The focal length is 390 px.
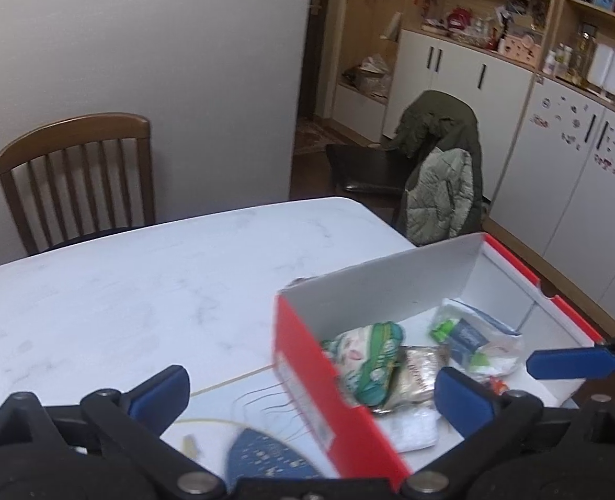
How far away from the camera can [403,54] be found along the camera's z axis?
2.272 meters

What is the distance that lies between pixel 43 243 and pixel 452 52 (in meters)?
2.211

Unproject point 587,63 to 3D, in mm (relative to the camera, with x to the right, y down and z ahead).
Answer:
(1465, -1032, 1499)

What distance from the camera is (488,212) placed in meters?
2.071

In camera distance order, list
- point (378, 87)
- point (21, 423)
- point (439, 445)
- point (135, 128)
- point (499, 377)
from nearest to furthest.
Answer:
point (21, 423) < point (439, 445) < point (499, 377) < point (135, 128) < point (378, 87)

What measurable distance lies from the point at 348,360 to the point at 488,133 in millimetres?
1986

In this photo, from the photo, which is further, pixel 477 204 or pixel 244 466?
pixel 477 204

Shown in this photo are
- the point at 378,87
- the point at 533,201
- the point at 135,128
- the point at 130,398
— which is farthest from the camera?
the point at 378,87

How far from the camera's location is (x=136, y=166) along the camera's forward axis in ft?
3.413

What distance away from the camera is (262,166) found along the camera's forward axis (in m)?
1.404

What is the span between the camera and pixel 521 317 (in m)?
0.412

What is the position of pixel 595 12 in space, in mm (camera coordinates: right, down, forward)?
(1394, -1214, 1255)

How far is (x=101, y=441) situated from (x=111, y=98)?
1143 millimetres

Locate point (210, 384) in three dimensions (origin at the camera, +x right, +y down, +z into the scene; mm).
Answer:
(-97, 132, 362)

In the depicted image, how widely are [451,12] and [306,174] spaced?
151.0cm

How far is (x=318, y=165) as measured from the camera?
2573mm

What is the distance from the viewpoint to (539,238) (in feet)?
5.877

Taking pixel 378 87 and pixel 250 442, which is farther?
pixel 378 87

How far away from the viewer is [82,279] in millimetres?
455

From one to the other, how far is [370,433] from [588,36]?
7.428 feet

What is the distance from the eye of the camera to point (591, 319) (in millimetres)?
1555

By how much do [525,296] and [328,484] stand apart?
0.425 metres

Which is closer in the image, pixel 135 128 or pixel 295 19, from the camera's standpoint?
pixel 135 128
